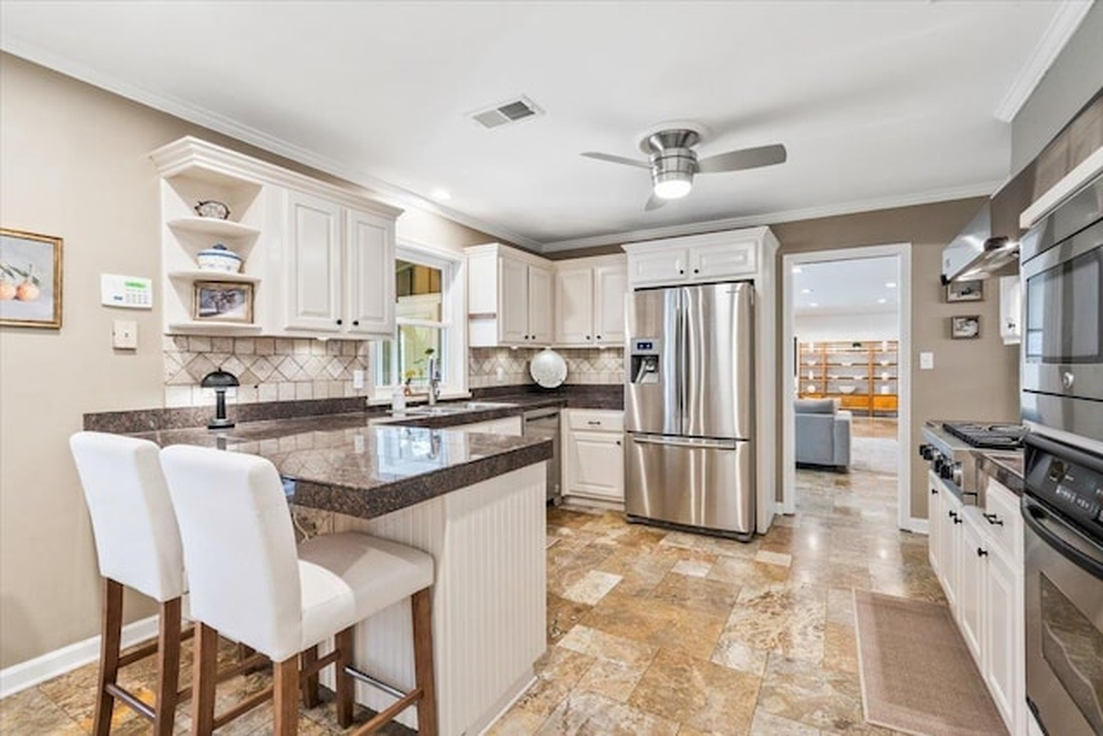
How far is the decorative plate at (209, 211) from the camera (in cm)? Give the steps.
Endpoints: (193, 207), (230, 212)
True size ≈ 18.0 cm
Size in pixels = √((230 − 193)² + (212 − 207)²) = 37 px
Focal length ≈ 520 px
Distance from the camera = focal length × true size / size in pixels = 520 × 18.0 / 37 = 253.0 cm
